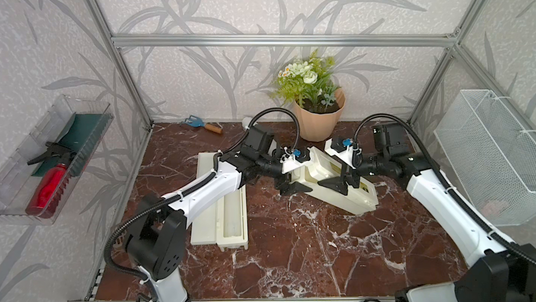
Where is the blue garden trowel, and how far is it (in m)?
(191, 120), 1.244 m
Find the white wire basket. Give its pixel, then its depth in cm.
(504, 172), 64.5 cm
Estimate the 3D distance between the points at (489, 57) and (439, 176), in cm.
57.6
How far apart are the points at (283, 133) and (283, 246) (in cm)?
47.6
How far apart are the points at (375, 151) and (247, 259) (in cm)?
50.4
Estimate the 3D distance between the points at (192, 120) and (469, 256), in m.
1.081
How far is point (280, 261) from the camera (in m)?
0.853
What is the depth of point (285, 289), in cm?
80.3
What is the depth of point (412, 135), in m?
0.604
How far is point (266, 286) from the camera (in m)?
0.810
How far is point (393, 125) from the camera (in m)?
0.628
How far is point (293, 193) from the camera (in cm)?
72.6
